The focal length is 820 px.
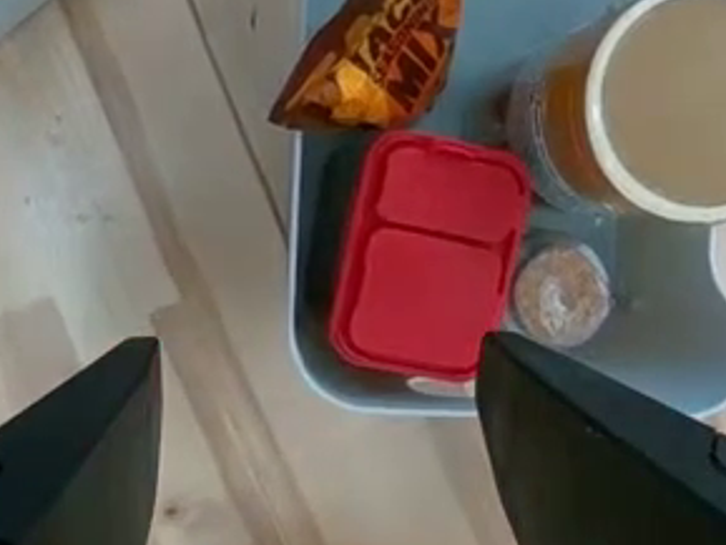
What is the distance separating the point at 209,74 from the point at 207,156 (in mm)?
30

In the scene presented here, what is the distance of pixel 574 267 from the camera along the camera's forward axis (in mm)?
261

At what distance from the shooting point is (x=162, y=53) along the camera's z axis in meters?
0.29

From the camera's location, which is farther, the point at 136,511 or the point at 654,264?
the point at 654,264

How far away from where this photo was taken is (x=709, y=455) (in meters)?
0.07

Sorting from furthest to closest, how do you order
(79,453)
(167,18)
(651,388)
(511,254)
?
1. (167,18)
2. (651,388)
3. (511,254)
4. (79,453)

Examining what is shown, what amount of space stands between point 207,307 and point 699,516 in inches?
9.86

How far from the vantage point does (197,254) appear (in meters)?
0.30

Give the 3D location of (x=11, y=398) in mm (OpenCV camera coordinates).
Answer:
(-132, 47, 293)

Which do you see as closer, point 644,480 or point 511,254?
point 644,480

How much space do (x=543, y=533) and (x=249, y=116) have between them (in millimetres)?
231

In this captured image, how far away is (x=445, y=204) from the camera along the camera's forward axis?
0.748ft

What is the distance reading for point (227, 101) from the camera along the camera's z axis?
11.67 inches

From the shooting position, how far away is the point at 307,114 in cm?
21.6

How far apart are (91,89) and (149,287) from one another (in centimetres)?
7.6

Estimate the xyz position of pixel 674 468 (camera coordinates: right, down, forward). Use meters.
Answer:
(0.026, 0.016, 0.073)

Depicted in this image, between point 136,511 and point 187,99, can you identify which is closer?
point 136,511

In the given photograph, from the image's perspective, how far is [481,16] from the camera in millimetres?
307

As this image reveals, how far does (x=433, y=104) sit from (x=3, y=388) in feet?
0.62

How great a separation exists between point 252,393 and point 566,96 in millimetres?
161

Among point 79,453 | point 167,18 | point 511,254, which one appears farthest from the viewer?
point 167,18

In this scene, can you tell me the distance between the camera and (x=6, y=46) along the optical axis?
0.28m

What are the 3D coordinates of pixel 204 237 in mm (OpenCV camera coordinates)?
(-60, -13, 300)
